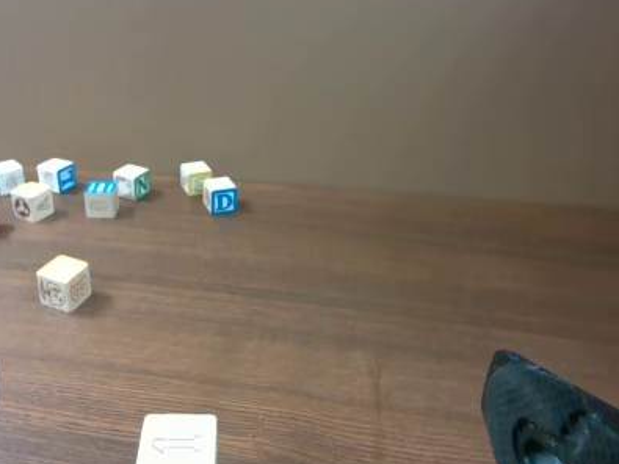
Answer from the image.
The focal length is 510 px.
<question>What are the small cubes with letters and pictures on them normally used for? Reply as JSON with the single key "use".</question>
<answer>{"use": "children's play, such as stacking and learning letters"}</answer>
<question>How wide is the toy block at pixel x=63, y=282 where the fingers would close on it? Measure in m. Number only.</question>
<answer>0.04</answer>
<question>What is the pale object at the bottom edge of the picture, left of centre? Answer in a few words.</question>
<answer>A white square with an arrow-like mark</answer>
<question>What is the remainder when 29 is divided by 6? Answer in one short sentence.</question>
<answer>The remainder is 5.</answer>
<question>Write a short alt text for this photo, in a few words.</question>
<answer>Small cubes scattered on a brown wood-grain surface</answer>
